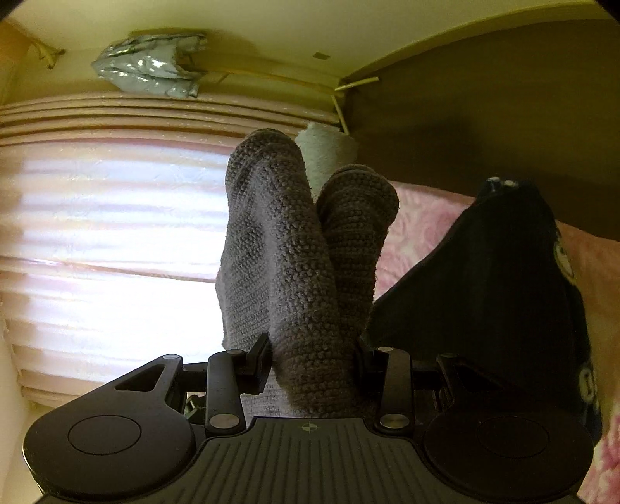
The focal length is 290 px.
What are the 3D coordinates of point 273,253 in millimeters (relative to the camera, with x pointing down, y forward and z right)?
(-6, 111, -13)

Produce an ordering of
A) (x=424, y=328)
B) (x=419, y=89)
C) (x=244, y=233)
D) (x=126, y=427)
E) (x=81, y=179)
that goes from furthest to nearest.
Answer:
1. (x=81, y=179)
2. (x=419, y=89)
3. (x=424, y=328)
4. (x=244, y=233)
5. (x=126, y=427)

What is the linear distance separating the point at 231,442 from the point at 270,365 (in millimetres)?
56

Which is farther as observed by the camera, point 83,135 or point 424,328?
point 83,135

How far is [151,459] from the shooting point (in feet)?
0.14

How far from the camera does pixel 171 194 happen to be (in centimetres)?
154.1

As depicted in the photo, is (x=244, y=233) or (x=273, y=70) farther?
(x=273, y=70)

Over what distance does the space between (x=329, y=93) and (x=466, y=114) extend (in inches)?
42.64

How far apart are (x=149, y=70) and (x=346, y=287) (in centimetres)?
156.0

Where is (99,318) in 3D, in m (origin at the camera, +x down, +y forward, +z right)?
(0.344, 1.630, -1.458)

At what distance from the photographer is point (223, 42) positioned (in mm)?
1183

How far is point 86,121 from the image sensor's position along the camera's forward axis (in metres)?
1.16

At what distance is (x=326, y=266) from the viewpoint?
105 millimetres

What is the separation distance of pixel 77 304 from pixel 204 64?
175.6 cm

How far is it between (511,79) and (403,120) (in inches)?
24.33

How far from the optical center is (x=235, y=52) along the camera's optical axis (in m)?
1.30

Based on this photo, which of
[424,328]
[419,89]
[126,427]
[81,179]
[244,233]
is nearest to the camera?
[126,427]

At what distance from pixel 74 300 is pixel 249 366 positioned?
2153mm

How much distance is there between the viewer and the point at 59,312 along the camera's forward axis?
4.938 feet

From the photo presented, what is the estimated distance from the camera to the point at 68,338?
1581mm

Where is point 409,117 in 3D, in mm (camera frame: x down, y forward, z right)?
(-698, 1157, 464)

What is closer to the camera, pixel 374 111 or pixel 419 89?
pixel 419 89

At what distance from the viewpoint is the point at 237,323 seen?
143 millimetres
